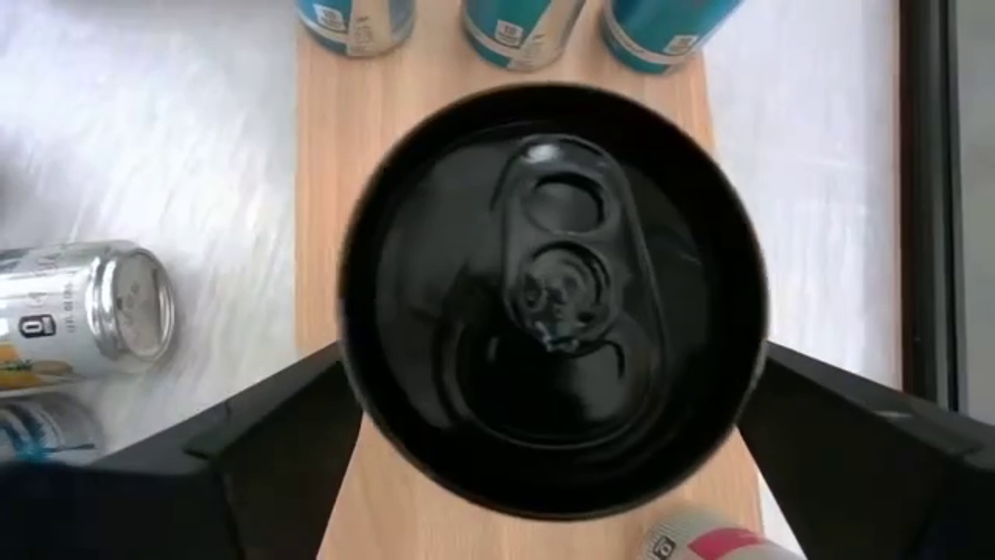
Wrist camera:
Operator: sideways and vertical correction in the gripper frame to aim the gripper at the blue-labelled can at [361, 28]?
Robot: 6cm to the left, 8cm up.
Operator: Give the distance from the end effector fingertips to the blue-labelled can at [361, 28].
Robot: 17cm.
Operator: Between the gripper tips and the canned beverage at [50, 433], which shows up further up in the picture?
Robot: The gripper tips.
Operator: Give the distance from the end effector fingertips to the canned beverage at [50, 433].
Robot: 20cm.
